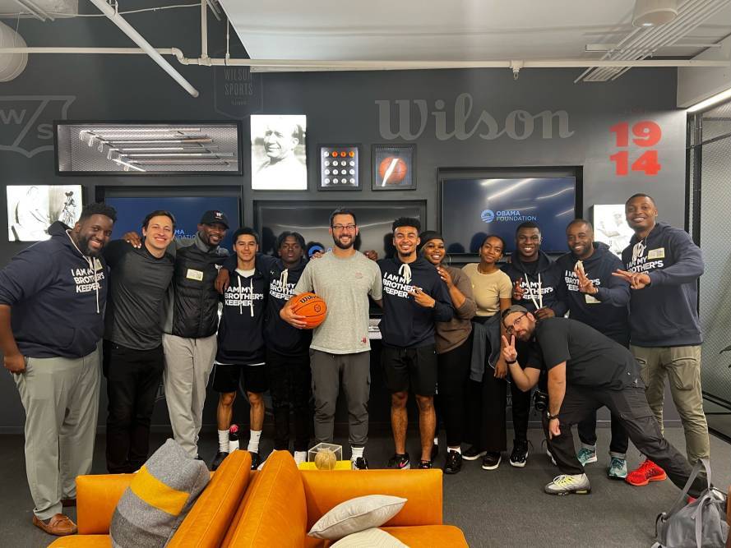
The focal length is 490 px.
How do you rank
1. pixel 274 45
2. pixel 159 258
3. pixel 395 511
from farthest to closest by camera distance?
pixel 274 45
pixel 159 258
pixel 395 511

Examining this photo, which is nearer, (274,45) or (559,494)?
(559,494)

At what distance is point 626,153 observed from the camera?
178 inches

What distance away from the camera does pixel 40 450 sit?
2.89 meters

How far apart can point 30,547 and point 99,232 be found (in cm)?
181

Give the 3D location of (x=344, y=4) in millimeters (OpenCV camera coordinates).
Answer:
(-146, -1844, 3375)

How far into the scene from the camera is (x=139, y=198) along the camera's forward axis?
447 cm

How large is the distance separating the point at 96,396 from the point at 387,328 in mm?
1980

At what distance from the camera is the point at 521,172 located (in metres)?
4.57

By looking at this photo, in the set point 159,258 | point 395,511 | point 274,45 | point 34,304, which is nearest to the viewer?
point 395,511

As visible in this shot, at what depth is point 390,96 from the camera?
177 inches

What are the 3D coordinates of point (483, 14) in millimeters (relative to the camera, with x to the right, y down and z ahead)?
(837, -1836, 3488)

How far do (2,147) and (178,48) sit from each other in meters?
1.81

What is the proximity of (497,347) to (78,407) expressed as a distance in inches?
113

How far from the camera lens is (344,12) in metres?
3.49

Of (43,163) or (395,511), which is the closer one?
(395,511)

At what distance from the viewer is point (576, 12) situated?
3.47m

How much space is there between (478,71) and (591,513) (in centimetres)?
364

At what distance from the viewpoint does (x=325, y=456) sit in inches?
96.3

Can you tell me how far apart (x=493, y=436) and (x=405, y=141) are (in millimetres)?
2631

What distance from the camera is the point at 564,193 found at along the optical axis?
4.55 meters

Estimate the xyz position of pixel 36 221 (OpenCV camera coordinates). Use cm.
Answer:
(-293, -47, 440)

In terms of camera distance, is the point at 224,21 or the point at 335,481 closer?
the point at 335,481
